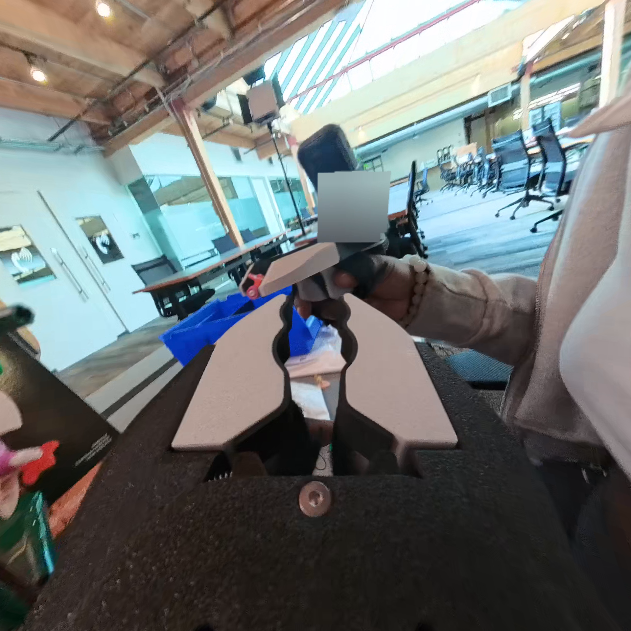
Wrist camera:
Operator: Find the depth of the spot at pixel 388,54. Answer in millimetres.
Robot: 4996 mm from the camera.
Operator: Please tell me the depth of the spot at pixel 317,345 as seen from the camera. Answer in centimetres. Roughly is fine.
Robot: Estimated at 48 cm.
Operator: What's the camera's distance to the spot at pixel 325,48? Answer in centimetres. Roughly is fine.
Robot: Estimated at 456 cm.
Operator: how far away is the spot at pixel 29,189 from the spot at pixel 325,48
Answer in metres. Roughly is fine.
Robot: Around 5.14 m.
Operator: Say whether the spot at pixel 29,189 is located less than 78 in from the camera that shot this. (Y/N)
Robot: N
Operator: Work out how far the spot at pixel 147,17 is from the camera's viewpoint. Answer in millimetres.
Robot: Its depth is about 3035 mm.
